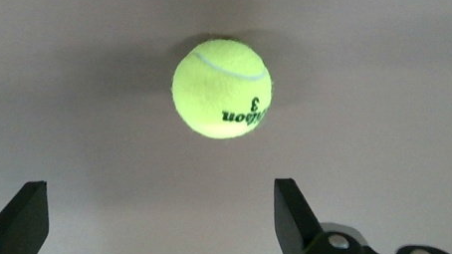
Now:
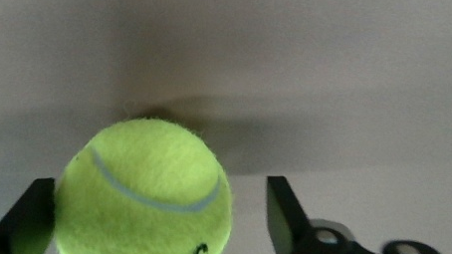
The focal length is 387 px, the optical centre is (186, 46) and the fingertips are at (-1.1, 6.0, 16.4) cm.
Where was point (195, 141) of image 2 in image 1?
[251, 49]
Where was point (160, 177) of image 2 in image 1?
[234, 62]
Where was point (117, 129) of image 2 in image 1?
[209, 42]
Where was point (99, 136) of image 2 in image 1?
[198, 46]
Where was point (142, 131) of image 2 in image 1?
[222, 43]
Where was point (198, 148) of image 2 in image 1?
[253, 52]
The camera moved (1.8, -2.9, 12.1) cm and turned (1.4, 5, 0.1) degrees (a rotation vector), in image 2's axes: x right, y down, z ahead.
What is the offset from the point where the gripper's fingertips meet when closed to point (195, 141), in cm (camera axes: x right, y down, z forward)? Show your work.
Match in image 1: (251, 49)
Lens distortion: small
Without the rotation = (251, 49) rotated by (-1.4, -5, -0.1) degrees = (217, 58)
Disparity in y = 58 - 141 = -83 px
Pixels from centre = 58 - 46 = 12 px
Depth = (focal length * move down - pixels from centre * move ahead) / disparity = (387 * (-2.9) - 12 * 12.1) / (-83) = (-1122.3 - 145.2) / (-83) = -1267.5 / (-83) = 15.3 cm
Right of the camera = (x - centre x) * depth / focal length = (195 - 186) * 15.3 / 387 = 0.4 cm
Down from the camera = (y - centre y) * depth / focal length = (141 - 46) * 15.3 / 387 = 3.8 cm
Offset = (right, down, depth) - fingertips = (0.4, 3.8, 15.3) - (-1.1, 6.0, 16.4) = (1.5, -2.2, -1.1) cm
Between the fingers? no
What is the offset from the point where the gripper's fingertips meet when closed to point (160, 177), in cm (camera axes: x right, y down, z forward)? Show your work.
Match in image 1: (234, 62)
Lens distortion: small
Without the rotation = (234, 62) rotated by (-1.4, -5, -0.1) degrees = (200, 71)
Disparity in y = 71 - 177 = -106 px
Pixels from centre = 71 - 46 = 25 px
Depth = (focal length * move down - pixels from centre * move ahead) / disparity = (387 * (-2.9) - 25 * 12.1) / (-106) = (-1122.3 - 302.5) / (-106) = -1424.8 / (-106) = 13.4 cm
Right of the camera = (x - centre x) * depth / focal length = (160 - 186) * 13.4 / 387 = -0.9 cm
Down from the camera = (y - centre y) * depth / focal length = (177 - 46) * 13.4 / 387 = 4.5 cm
Offset = (right, down, depth) - fingertips = (-0.9, 4.5, 13.4) - (-1.1, 6.0, 16.4) = (0.2, -1.5, -3.0) cm
Between the fingers? maybe
